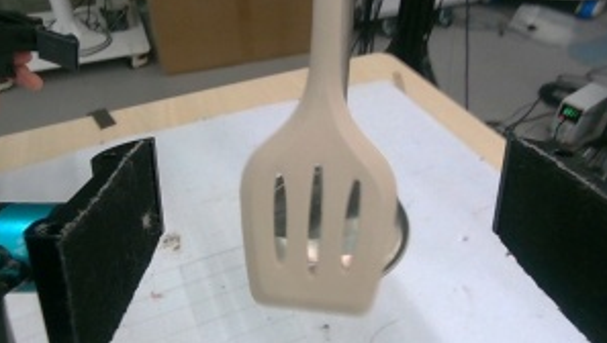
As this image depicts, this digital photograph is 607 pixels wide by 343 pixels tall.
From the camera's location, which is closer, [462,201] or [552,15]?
[462,201]

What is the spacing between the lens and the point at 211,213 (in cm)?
42.4

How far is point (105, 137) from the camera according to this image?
53.0 cm

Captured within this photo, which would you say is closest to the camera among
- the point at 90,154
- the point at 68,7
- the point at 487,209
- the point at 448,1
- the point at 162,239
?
the point at 162,239

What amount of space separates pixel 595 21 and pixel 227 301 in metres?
2.794

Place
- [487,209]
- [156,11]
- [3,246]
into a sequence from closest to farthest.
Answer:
[3,246] → [487,209] → [156,11]

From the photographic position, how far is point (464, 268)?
1.263 ft

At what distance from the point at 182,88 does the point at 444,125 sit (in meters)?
1.445

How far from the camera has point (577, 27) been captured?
7.741 feet

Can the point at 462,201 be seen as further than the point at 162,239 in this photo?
Yes

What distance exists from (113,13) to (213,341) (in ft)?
6.532

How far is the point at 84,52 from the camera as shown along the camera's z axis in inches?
71.87

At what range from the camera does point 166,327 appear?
33.5cm

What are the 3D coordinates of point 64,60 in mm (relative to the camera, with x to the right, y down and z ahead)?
(-188, -87, 334)

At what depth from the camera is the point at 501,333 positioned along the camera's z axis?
341 mm

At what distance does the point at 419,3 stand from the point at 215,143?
42.78 inches

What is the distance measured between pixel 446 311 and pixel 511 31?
7.670ft

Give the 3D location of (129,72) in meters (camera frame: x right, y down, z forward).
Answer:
(-0.761, -0.434, 1.884)

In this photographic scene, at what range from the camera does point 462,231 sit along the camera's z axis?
1.360ft

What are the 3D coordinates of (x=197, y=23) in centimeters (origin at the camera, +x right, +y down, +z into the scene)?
(-43.6, -60.7, 176.6)

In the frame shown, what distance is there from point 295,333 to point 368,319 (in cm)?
5.7

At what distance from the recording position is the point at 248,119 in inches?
21.49

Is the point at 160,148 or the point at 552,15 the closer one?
the point at 160,148
